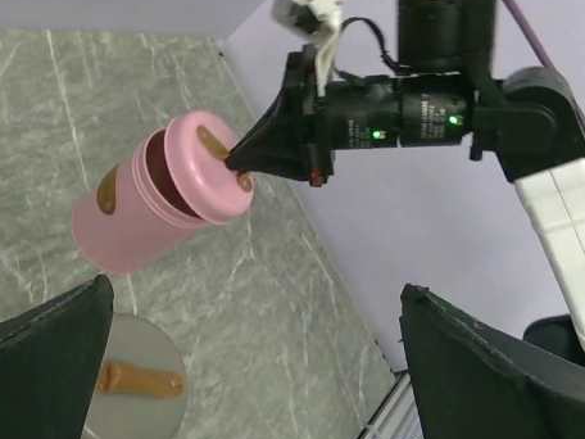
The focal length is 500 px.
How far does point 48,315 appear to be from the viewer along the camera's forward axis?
0.359 feet

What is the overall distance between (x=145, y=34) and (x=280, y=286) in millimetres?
445

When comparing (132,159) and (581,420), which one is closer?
(581,420)

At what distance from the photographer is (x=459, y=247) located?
2.725 ft

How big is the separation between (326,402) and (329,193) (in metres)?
0.368

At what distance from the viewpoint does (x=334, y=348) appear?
80.4 cm

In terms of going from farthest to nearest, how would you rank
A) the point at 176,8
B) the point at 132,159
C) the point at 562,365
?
the point at 176,8, the point at 132,159, the point at 562,365

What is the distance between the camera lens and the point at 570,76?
698mm

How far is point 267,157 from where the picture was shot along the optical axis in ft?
1.475

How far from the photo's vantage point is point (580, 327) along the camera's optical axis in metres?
0.418

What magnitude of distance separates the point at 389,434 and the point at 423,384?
769 millimetres

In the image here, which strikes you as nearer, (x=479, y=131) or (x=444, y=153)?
(x=479, y=131)

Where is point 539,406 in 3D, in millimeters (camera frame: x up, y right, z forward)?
(-27, 35, 71)

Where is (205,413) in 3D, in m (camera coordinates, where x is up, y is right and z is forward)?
(-0.229, -0.102, 0.580)

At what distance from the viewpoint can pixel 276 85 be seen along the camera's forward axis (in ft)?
3.041

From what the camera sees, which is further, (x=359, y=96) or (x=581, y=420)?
(x=359, y=96)

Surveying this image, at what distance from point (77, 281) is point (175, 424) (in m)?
0.231

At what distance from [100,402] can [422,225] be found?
63.8 centimetres

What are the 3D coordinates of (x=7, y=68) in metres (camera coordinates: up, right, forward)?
(0.176, -0.332, 0.573)

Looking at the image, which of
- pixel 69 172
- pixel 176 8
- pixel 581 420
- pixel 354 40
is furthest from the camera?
pixel 354 40

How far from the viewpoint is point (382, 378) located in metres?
0.871

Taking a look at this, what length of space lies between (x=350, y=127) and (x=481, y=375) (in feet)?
1.064

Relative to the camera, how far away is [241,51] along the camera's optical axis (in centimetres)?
94.4
